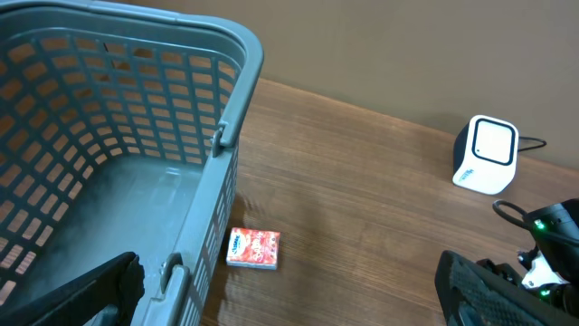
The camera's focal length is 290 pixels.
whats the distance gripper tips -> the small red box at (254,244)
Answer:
About 0.349 metres.
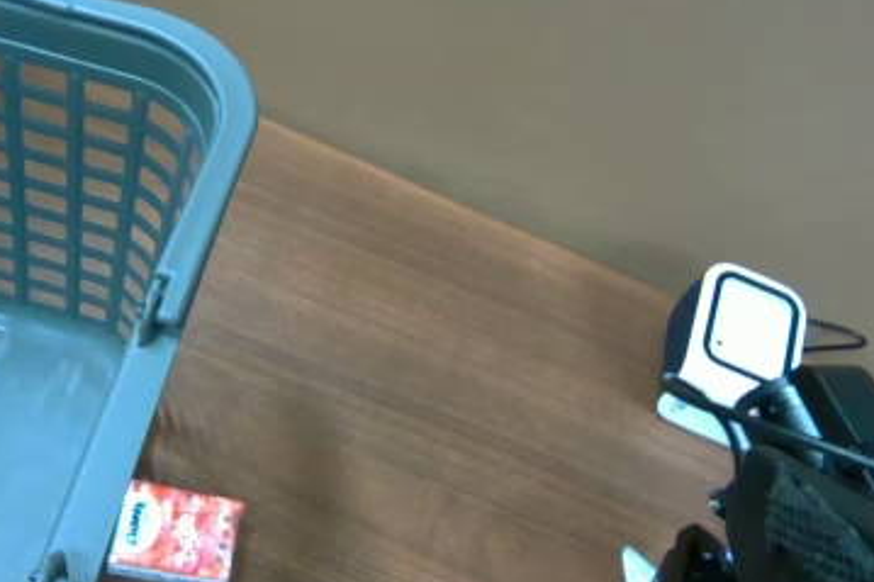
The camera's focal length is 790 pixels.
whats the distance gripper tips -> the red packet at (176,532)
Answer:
About 0.422 metres.
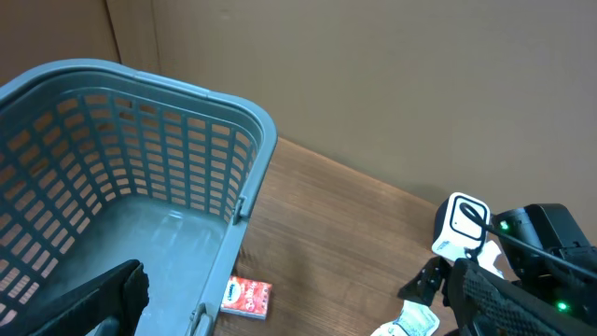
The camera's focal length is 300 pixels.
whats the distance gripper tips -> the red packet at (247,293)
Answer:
About 0.424 metres.
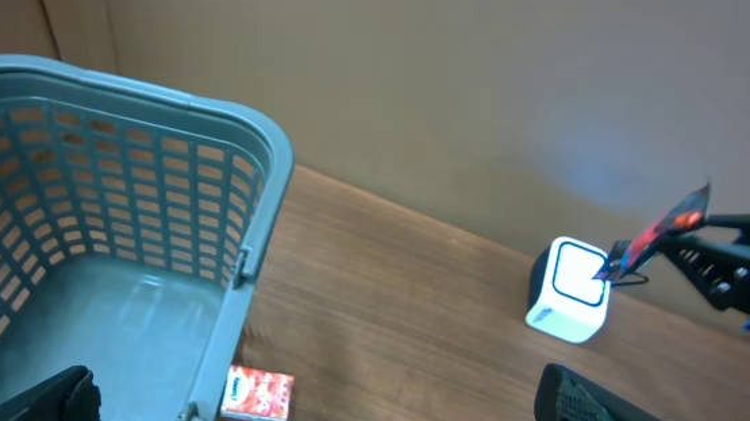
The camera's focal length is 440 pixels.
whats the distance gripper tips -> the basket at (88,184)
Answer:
About 0.444 metres.
